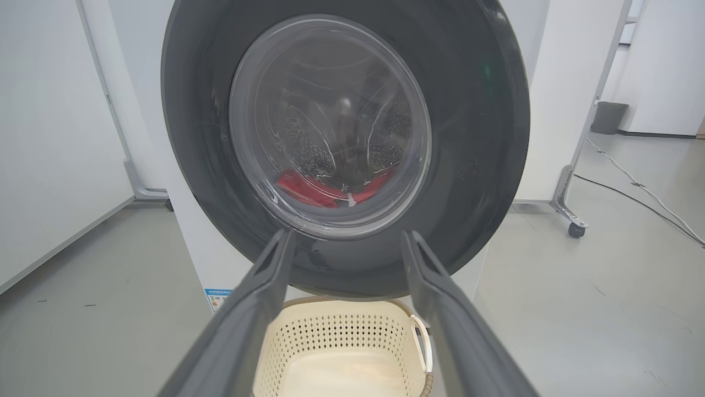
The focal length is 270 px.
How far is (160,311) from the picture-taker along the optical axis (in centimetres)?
69.4

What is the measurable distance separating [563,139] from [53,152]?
5.683 feet

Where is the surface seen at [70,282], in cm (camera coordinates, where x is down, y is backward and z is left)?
(21.8, -78.2, 85.5)

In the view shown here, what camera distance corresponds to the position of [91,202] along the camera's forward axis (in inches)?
36.90

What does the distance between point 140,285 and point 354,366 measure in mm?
675

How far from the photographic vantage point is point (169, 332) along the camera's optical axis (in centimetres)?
63.7

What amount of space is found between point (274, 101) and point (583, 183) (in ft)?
5.78

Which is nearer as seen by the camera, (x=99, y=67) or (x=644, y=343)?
(x=644, y=343)

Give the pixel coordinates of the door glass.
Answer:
(330, 121)

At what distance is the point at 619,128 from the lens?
2.54 meters

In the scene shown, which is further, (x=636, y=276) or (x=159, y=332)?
(x=636, y=276)

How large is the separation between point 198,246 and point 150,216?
835mm

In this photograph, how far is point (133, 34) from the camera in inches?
14.81

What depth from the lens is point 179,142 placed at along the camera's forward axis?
41.3 centimetres

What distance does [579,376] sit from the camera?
0.53m

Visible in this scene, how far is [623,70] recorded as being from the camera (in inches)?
95.97

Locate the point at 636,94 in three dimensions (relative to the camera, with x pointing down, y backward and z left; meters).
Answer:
(-1.092, -2.354, -2.660)

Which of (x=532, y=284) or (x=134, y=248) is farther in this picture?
(x=134, y=248)
